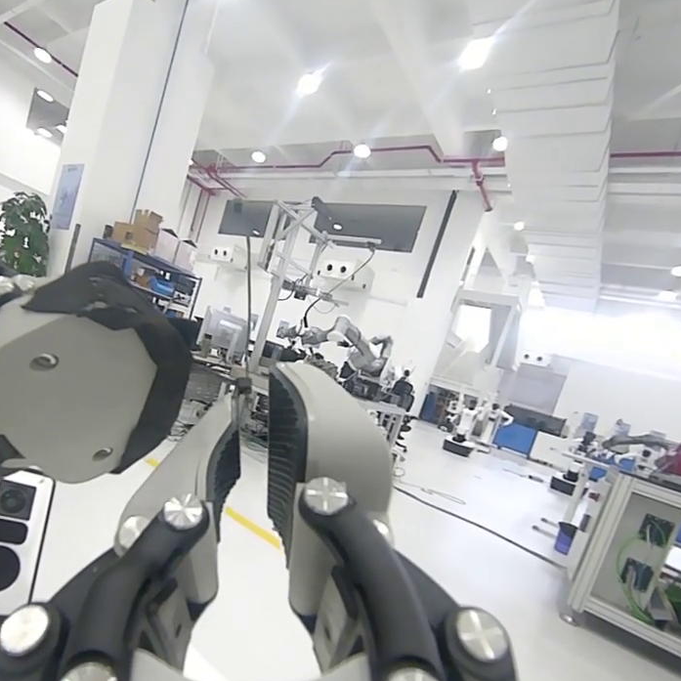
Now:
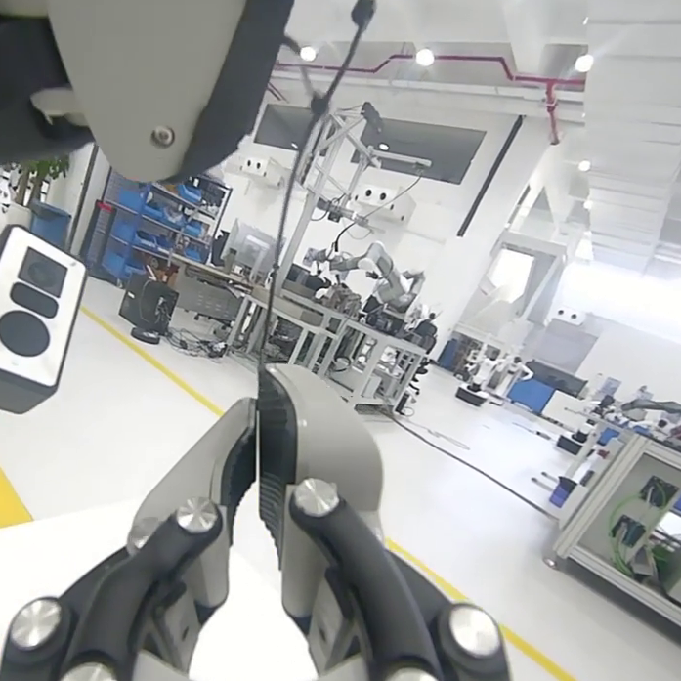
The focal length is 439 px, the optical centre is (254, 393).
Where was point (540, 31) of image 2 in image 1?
[458, 123]
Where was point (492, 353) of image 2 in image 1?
[470, 402]
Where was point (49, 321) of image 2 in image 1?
[26, 554]
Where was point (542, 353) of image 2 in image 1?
[518, 396]
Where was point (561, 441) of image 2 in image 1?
[554, 482]
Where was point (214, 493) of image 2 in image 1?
on the gripper
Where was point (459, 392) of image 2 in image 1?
[446, 444]
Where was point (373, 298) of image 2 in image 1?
[347, 365]
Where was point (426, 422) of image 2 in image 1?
[418, 480]
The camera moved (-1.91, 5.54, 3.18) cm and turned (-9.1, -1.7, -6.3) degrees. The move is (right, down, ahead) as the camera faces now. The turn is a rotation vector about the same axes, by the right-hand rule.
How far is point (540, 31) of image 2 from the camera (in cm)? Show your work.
Match in image 1: (458, 123)
Lens distortion: small
Without the rotation = (458, 123) rotated by (9.1, 1.7, 6.3) degrees = (536, 40)
Parallax in y = 40 - 31 = 9 px, too small to triangulate
Depth by eye ≈ 441.2 cm
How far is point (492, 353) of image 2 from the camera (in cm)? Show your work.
Match in image 1: (470, 402)
Lens distortion: small
Without the rotation = (470, 402) rotated by (9.1, 1.7, 6.3) degrees = (489, 357)
Parallax in y = 357 - 353 = 4 px, too small to triangulate
Depth by eye ≈ 648.4 cm
